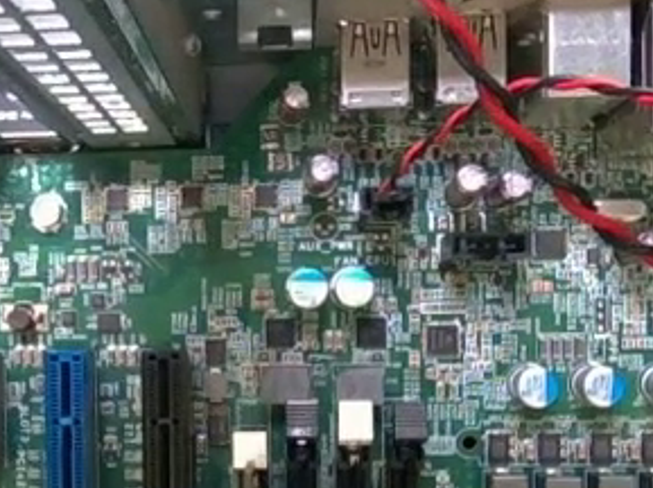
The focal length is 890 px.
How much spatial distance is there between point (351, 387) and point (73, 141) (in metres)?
0.078

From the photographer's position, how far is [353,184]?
0.630ft

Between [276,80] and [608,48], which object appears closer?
[608,48]

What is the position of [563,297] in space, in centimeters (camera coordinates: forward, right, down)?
(19.2, 4.8, 1.1)

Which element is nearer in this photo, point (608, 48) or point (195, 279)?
point (608, 48)

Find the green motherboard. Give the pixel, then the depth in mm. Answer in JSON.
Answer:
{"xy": [41, 251], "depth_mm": 188}

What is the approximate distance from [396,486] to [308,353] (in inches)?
1.30

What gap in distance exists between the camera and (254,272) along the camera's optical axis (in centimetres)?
19.0

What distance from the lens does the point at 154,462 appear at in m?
0.177

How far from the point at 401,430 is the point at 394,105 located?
62mm

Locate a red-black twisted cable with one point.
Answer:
(559,116)

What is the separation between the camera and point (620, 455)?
189 mm

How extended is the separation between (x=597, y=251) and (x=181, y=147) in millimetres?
89

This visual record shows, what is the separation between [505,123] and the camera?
0.277 ft

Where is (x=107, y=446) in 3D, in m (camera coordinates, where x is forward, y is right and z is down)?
(0.185, -0.047, 0.043)

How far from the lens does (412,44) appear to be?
18.7 centimetres

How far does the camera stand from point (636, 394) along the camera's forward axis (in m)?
0.190

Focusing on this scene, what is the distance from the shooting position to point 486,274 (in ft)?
0.629
